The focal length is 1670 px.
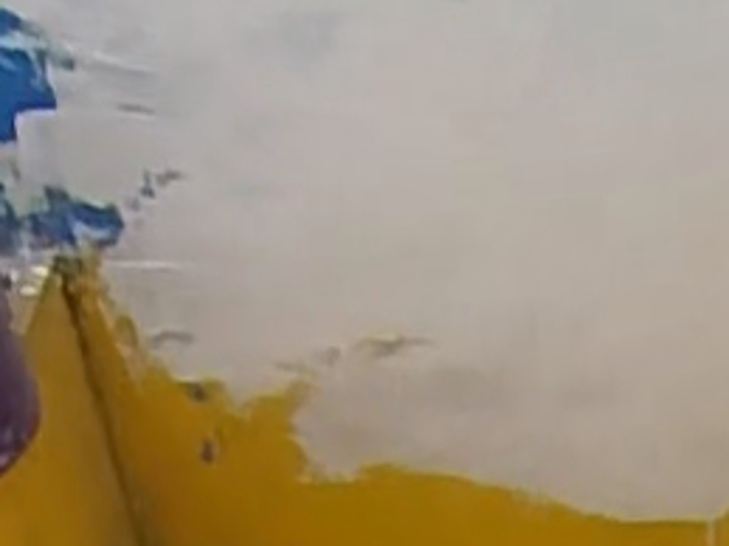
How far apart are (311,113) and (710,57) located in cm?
28.5

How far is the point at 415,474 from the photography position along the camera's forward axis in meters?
1.30

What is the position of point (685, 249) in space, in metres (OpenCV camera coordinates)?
(0.242, -0.018, 1.257)

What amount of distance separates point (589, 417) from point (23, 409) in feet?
1.58

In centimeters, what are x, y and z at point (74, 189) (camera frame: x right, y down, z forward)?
(-19.9, -5.6, 116.9)

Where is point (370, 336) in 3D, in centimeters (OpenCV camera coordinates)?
(0.4, 4.7, 122.7)

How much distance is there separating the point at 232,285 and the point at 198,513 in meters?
0.26

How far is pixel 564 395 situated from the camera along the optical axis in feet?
4.23

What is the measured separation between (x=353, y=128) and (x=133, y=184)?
16.6 cm

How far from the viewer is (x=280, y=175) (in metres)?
1.20

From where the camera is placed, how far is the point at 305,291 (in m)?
1.22

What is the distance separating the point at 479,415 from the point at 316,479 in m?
0.14

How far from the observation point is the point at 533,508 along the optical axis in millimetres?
1332

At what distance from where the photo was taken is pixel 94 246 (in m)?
1.20

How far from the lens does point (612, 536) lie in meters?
1.35

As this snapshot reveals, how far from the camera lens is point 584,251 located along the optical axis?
128.1cm

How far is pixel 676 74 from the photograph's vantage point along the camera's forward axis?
46.31 inches

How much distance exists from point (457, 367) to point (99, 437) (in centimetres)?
26.8
